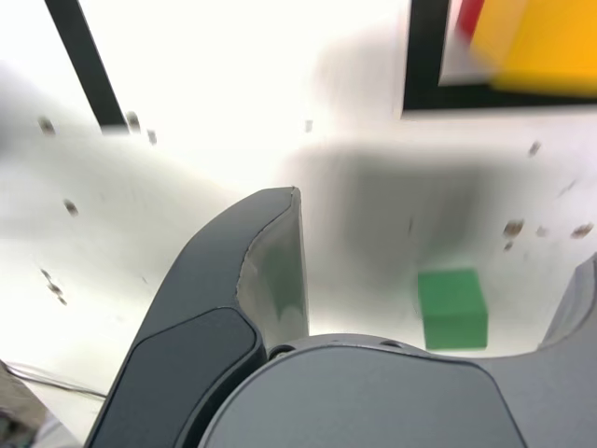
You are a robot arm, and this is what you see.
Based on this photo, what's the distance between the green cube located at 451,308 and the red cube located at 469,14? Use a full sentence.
Going straight from the green cube located at 451,308 to the red cube located at 469,14 covers 7 in.
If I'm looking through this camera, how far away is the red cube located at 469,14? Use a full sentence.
The depth of the red cube located at 469,14 is 7 in.
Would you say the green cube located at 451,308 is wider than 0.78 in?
Yes
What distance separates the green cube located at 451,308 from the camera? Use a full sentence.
From the lens, the green cube located at 451,308 is about 9 in away.
